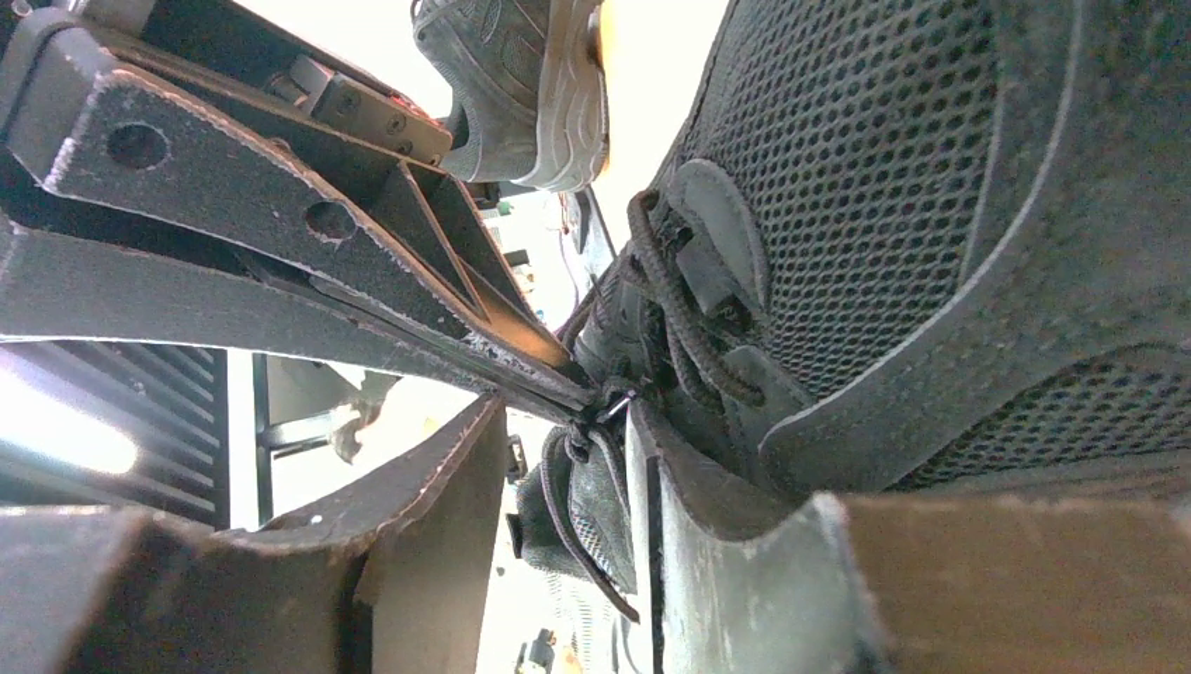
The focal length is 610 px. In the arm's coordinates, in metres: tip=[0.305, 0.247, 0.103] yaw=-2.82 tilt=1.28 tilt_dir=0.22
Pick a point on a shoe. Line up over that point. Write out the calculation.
Shoe: at (506, 48)
Spot straight below the gripper: (569, 405)
Gap right in the image ≈ -0.270 m
Gap up in the image ≈ -0.007 m (measured parallel to the ground, though from here the point appears above the landing spot)
Image right, in the arm's axes = (cos(yaw), sin(yaw)) = (cos(-2.82), sin(-2.82)) = (-0.949, -0.316)
Image up, in the arm's axes = (-sin(yaw), cos(yaw)) = (0.316, -0.949)
Move = gap right * image right + gap up * image up = -0.270 * (-0.949, -0.316) + (-0.007) * (0.316, -0.949) = (0.254, 0.092) m
Target = tip + move = (0.305, 0.247) + (0.254, 0.092) = (0.559, 0.339) m
Distance to move = sqrt(0.254^2 + 0.092^2) = 0.270 m
Already lined up (within 0.02 m)? 0.270 >= 0.02, so no
